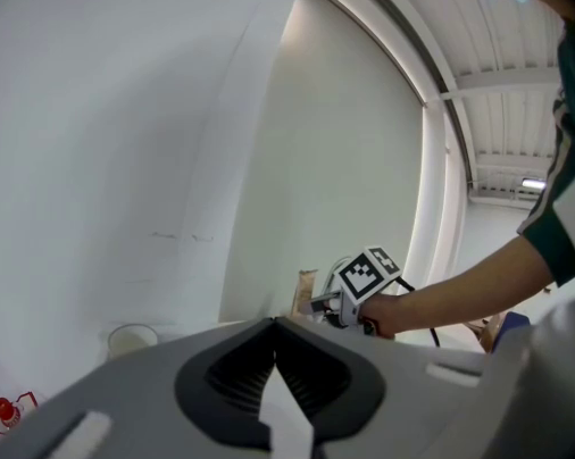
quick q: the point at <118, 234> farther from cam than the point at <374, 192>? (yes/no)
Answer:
no
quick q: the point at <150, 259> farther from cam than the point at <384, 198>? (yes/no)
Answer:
no
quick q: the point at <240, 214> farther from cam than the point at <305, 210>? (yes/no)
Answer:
no
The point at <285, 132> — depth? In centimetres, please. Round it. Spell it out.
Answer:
fifty-four centimetres
